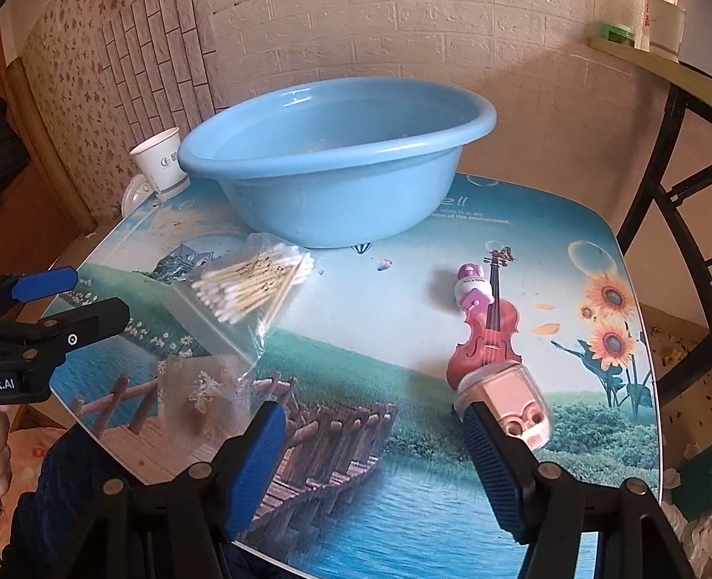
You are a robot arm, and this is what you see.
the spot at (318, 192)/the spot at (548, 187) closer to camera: the spot at (318, 192)
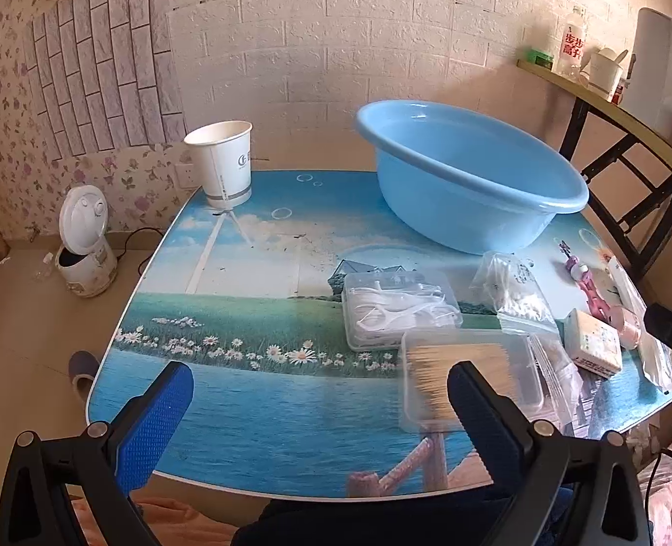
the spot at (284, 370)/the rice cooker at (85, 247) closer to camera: the spot at (284, 370)
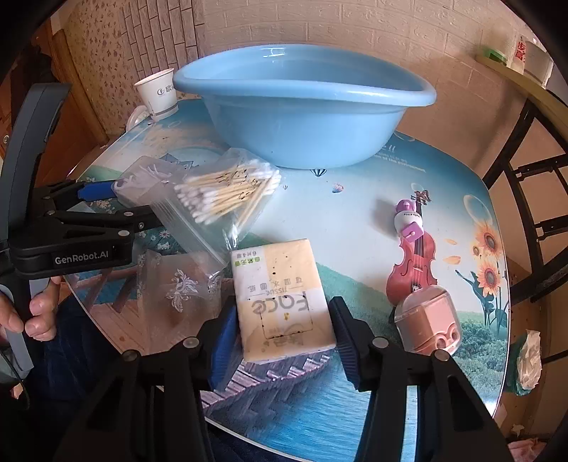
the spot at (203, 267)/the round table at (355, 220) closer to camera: the spot at (203, 267)
